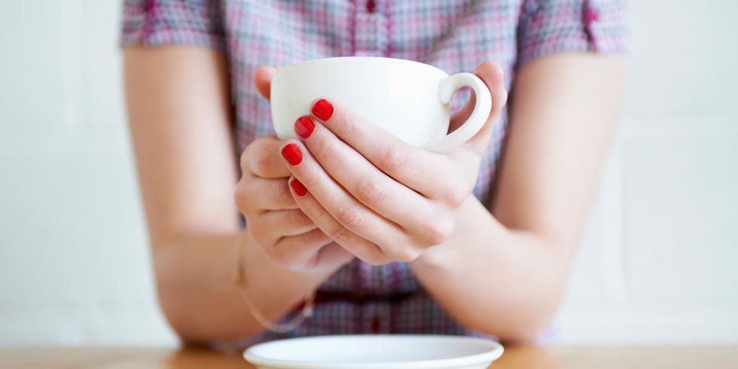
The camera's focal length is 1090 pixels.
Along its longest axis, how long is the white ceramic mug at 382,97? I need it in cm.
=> 12.0
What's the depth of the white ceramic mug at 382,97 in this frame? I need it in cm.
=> 58.7
